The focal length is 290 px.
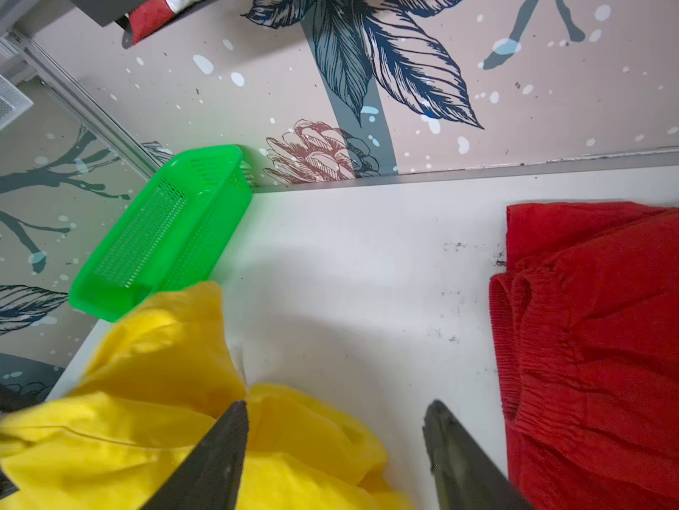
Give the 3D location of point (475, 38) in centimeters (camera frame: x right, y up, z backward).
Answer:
(16.8, 25.0, -34.9)

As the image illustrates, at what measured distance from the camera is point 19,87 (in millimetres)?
546

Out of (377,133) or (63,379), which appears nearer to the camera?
(377,133)

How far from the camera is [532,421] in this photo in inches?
9.56

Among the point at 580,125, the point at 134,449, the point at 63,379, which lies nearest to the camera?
the point at 134,449

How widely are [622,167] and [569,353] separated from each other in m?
0.27

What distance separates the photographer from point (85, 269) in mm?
559

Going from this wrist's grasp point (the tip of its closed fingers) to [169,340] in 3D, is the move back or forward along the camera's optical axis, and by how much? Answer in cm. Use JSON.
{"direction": "forward", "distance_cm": 14.8}

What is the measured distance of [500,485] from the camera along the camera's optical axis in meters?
0.06

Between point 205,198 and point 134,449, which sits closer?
point 134,449

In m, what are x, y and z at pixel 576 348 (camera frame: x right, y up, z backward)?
(0.217, -0.080, -0.264)

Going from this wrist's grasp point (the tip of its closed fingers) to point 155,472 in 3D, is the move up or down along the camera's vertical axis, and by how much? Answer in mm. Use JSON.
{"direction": "down", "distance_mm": 83}

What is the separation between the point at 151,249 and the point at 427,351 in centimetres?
63.2

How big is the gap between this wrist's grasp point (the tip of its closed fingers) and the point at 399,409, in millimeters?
261

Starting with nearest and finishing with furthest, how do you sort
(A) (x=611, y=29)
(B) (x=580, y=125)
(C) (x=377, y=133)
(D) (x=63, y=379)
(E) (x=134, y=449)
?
(E) (x=134, y=449) → (A) (x=611, y=29) → (B) (x=580, y=125) → (C) (x=377, y=133) → (D) (x=63, y=379)

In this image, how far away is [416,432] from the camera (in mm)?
305

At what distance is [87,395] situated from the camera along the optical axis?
192 millimetres

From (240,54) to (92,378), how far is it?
1.492 feet

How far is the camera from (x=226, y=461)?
0.253ft

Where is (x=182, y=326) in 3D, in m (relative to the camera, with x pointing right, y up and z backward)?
(-0.138, -0.059, -0.252)

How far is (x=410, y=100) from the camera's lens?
0.43 m

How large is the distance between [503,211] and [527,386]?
0.23 m

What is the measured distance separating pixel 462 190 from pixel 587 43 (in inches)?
7.86

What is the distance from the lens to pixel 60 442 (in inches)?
7.05

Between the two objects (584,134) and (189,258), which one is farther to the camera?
(189,258)

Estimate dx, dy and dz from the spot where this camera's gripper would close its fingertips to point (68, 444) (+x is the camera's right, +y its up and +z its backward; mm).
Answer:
(-168, -62, -84)

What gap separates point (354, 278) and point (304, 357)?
0.415ft
